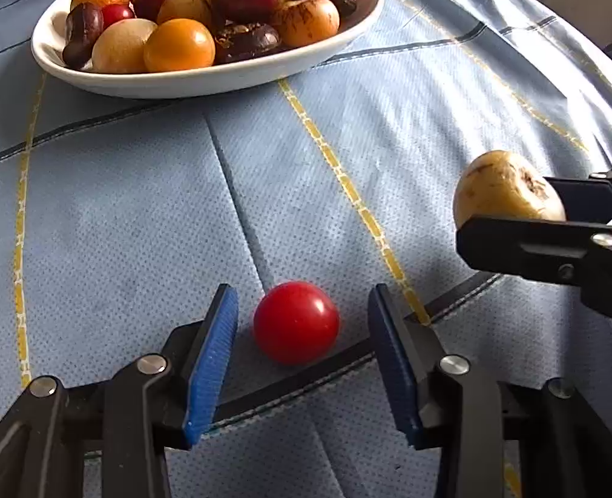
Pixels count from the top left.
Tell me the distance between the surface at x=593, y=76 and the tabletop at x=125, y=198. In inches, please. 15.6 in
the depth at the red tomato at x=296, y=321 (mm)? 114 mm
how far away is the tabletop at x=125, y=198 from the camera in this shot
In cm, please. 15.7 cm
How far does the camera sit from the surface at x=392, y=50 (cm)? 23.5 cm
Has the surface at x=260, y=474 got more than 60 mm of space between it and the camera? yes
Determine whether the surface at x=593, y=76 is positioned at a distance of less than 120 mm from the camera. no
